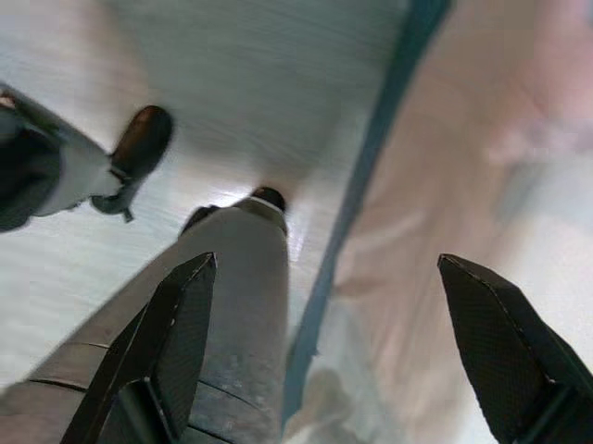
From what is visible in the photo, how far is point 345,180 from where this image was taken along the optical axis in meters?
0.593

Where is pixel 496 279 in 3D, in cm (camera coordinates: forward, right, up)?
(9.3, 4.9, -1.6)

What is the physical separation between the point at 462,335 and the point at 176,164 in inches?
21.86

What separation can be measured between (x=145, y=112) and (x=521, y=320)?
0.586m

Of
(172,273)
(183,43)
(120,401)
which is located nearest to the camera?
(120,401)

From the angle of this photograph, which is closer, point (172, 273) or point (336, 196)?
point (172, 273)

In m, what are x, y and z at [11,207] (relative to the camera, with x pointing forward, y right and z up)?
(0.284, -0.218, 0.006)

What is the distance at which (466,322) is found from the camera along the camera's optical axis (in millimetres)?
99

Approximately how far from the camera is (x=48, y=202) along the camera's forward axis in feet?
1.069

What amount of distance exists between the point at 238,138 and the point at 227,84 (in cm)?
8.3

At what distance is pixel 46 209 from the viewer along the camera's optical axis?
331mm

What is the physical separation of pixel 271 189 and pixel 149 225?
0.676ft

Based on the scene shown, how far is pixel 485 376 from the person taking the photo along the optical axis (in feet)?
0.289

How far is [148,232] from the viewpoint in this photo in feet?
1.976

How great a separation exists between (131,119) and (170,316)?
0.580 meters

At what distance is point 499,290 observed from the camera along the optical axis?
0.286 feet

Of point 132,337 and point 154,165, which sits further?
point 154,165

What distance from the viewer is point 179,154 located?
58.9 cm

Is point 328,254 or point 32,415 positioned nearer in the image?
point 32,415

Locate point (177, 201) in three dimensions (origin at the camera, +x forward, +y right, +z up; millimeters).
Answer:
(598, -193, 23)

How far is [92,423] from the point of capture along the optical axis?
0.209ft

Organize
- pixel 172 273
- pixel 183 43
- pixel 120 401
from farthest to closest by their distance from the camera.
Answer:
pixel 183 43
pixel 172 273
pixel 120 401

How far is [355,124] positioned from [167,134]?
0.292m
